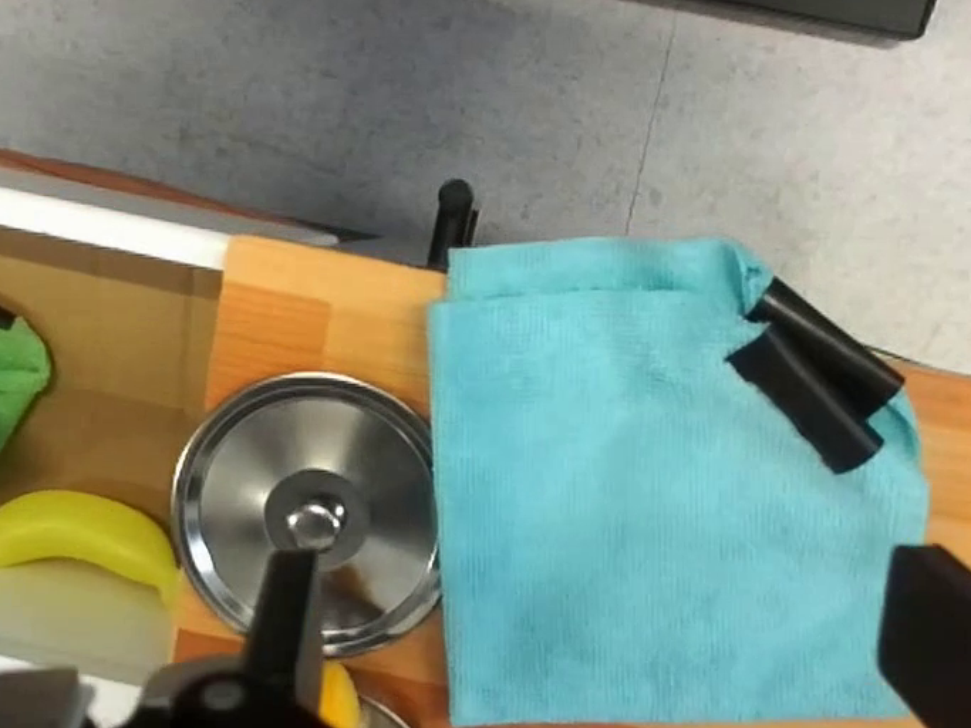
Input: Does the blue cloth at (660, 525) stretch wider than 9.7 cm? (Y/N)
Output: Y
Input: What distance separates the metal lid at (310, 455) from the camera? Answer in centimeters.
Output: approx. 35.5 cm
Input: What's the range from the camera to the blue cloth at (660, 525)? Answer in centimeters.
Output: approx. 34.4 cm
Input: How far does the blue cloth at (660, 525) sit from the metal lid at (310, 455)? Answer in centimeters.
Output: approx. 12.0 cm
